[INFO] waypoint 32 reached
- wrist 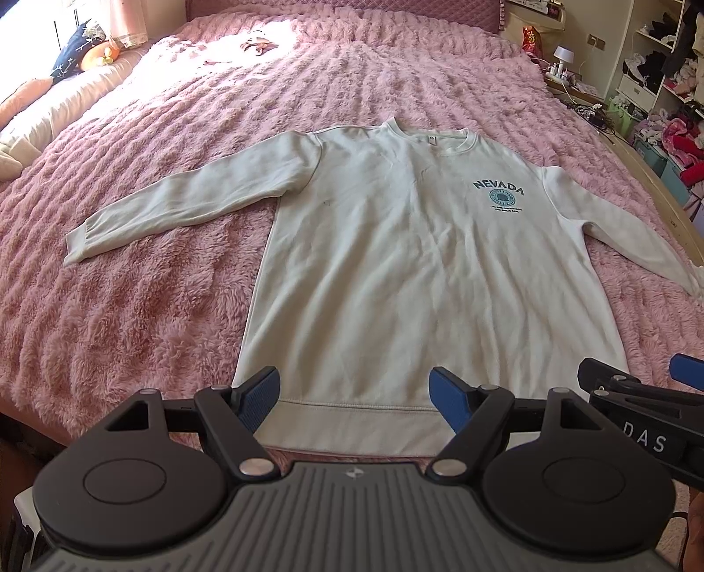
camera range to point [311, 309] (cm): 35.9
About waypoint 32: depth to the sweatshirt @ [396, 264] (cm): 39.9
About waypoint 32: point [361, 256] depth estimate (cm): 40.6
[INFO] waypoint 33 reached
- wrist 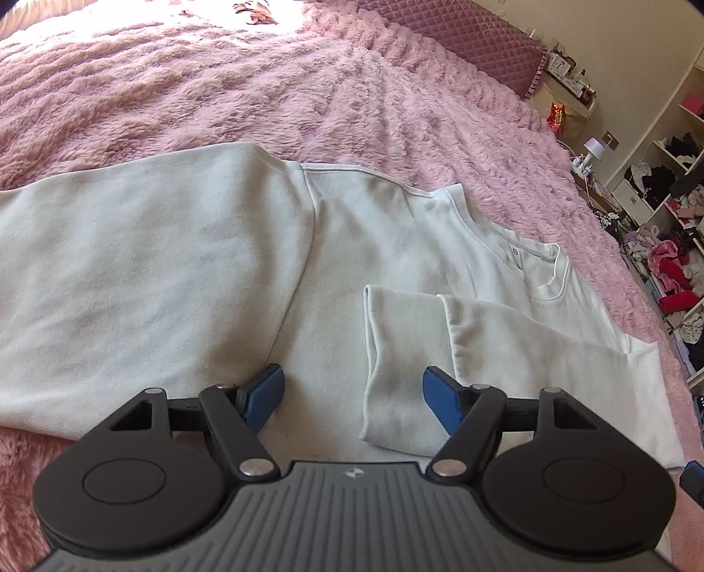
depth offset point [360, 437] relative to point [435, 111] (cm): -49.6
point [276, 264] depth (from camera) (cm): 18.1
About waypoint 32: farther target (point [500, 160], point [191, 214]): point [500, 160]
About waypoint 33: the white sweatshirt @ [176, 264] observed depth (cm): 15.6
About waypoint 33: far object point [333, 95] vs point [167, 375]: point [333, 95]
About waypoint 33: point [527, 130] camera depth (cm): 111.5
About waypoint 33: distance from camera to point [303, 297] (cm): 17.6
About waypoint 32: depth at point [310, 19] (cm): 129.1
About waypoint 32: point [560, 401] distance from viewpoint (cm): 8.0
